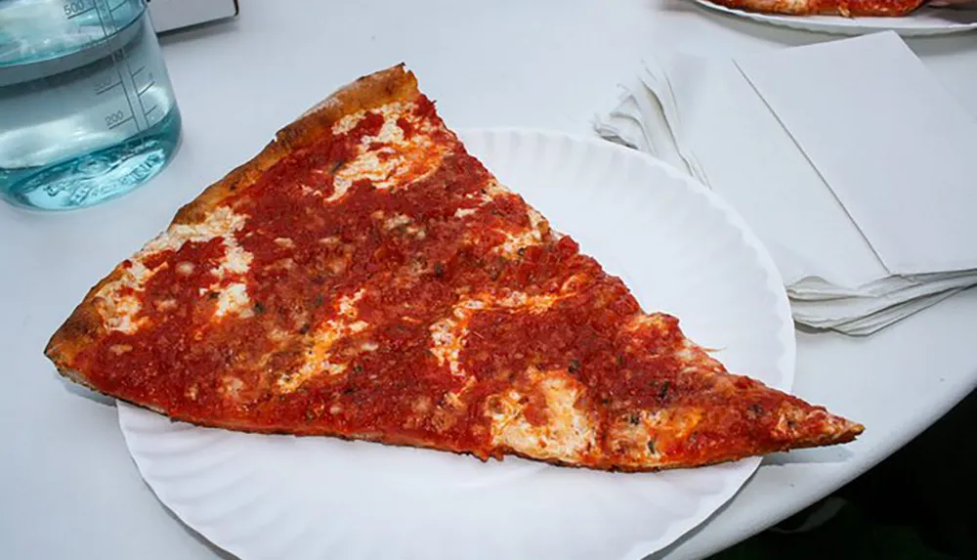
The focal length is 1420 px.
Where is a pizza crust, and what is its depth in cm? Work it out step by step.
Location: (234, 183)
Opposite edges: (44, 353), (402, 63)
Size in the image = √((402 − 44)² + (353 − 63)²) = 461 px
Real size ≈ 16.7 cm
Distance = focal length × real size / size in the image = 1420 × 16.7 / 461 = 51.4 cm
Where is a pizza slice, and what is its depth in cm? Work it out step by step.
Location: (409, 313)
Opposite edges: (128, 260), (861, 430)
Size in the image = √((861 − 128)² + (430 − 260)²) = 752 px
Real size ≈ 23.9 cm
Distance = focal length × real size / size in the image = 1420 × 23.9 / 752 = 45.1 cm
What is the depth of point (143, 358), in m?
0.442
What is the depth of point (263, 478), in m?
0.420
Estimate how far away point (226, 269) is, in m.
0.472
